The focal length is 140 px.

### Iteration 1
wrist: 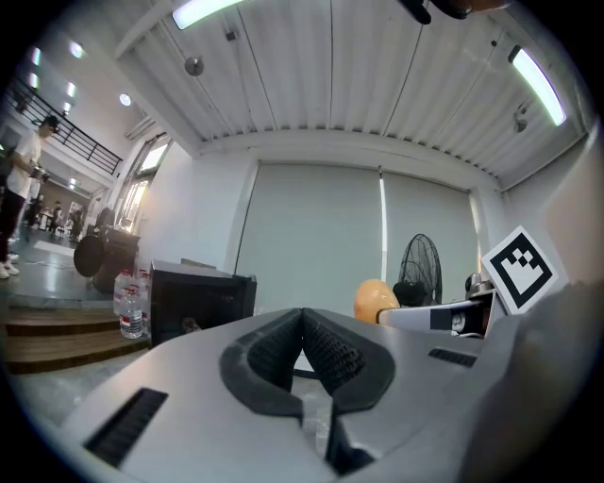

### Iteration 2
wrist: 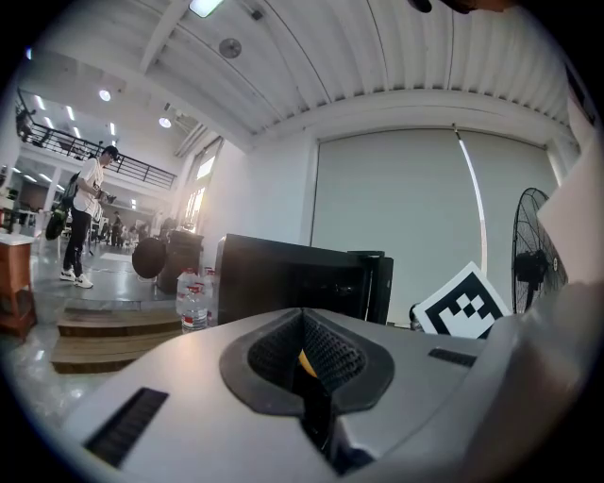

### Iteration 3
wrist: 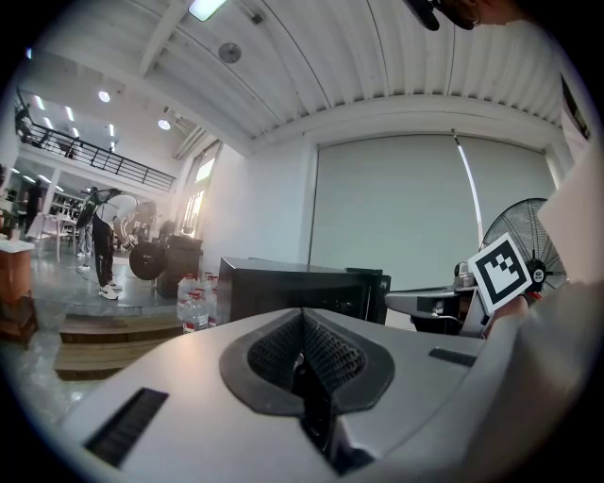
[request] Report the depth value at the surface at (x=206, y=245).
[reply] about 2.60 meters
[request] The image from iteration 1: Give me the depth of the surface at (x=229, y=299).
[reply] about 0.63 meters
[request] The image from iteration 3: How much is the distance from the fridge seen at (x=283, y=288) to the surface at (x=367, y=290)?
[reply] about 0.29 meters
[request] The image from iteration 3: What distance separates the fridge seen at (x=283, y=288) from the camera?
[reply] about 0.26 meters
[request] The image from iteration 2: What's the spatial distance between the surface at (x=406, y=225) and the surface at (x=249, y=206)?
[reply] about 2.02 meters
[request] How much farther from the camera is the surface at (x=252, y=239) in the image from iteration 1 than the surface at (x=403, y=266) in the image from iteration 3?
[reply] 0.63 meters
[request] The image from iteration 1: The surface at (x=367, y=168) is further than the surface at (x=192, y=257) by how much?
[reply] about 0.26 meters
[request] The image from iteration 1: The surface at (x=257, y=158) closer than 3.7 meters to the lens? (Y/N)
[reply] Y
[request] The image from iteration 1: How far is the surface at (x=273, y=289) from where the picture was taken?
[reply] about 1.71 meters
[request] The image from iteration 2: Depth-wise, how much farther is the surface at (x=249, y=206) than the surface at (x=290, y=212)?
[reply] about 0.39 meters
